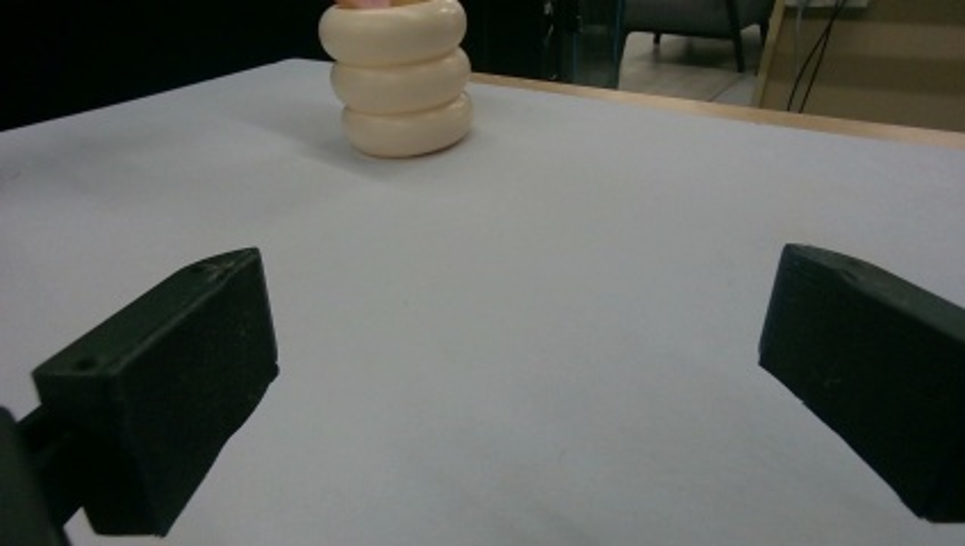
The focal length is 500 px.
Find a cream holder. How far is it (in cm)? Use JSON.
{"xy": [399, 71], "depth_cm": 33.0}
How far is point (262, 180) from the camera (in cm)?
35.1
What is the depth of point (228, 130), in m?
0.449
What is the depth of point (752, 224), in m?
0.261
